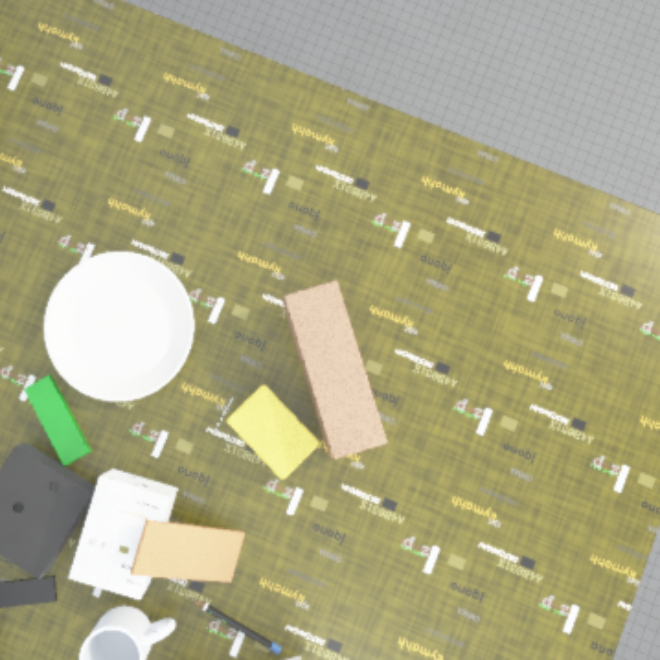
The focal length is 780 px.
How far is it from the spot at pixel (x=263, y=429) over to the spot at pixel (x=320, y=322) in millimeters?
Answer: 145 mm.
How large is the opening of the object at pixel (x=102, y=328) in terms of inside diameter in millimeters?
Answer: 177 mm.
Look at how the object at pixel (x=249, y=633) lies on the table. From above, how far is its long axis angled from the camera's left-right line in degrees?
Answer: 29 deg.
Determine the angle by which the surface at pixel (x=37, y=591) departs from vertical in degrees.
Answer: 90 deg.
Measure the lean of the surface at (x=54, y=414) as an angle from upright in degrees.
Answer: 89 deg.
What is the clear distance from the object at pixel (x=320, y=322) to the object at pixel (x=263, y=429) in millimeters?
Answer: 9 mm.
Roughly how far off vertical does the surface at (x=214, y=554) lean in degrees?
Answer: 49 deg.
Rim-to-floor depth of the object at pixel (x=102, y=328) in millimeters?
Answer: 20 mm.
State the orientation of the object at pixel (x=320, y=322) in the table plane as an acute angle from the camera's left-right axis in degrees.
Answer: 73 deg.
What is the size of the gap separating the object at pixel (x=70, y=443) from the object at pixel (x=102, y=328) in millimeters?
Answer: 17 mm.
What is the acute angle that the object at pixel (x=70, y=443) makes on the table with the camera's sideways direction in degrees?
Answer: 60 deg.
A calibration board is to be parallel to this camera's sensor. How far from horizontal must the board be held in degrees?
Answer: 6 deg.
